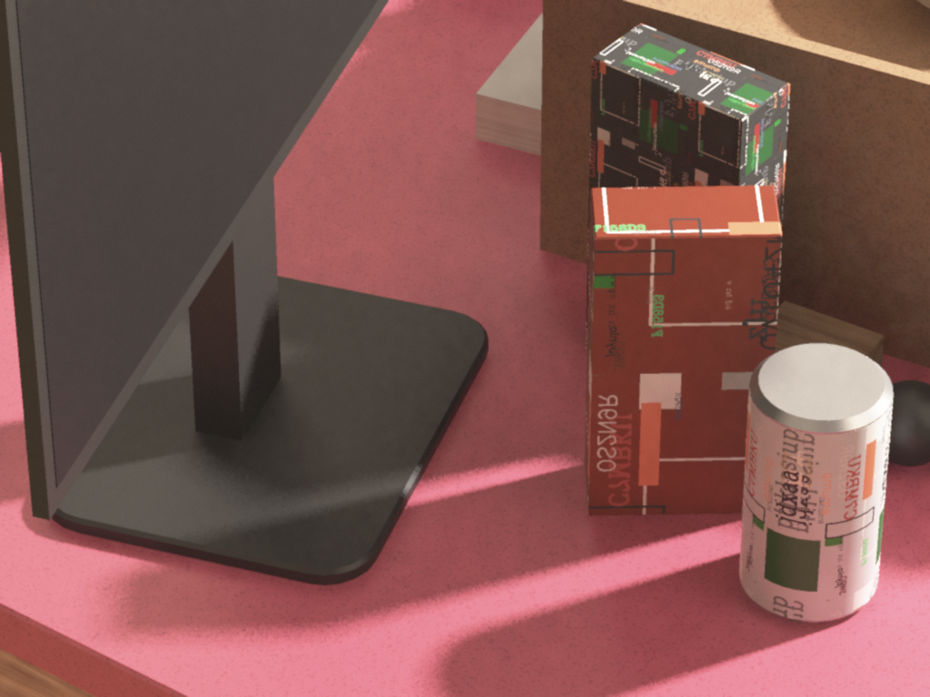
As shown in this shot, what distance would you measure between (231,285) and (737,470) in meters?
0.261

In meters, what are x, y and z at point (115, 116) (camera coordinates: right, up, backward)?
(-0.148, 0.098, -1.674)

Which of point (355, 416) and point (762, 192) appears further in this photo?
point (355, 416)

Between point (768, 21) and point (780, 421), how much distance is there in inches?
20.93

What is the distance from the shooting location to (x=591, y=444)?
74.91 inches

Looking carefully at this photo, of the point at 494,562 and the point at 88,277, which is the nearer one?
the point at 88,277

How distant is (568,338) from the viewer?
2.045 metres

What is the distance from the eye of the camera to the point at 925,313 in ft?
6.582

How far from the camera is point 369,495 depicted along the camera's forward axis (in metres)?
1.928

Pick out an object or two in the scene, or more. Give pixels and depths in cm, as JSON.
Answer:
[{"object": "box", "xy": [676, 343], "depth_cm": 186.7}, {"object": "ball", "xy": [910, 424], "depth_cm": 193.3}]

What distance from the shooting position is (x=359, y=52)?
7.419ft

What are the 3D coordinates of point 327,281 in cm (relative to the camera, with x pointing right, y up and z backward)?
(-7.3, 3.5, -208.5)

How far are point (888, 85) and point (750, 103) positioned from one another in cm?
8.4

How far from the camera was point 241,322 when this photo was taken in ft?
6.312

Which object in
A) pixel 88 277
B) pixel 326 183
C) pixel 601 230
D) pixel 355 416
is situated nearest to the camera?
pixel 88 277

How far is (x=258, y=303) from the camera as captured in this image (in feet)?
6.378

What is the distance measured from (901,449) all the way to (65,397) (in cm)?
46.2

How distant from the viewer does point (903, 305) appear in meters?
2.010
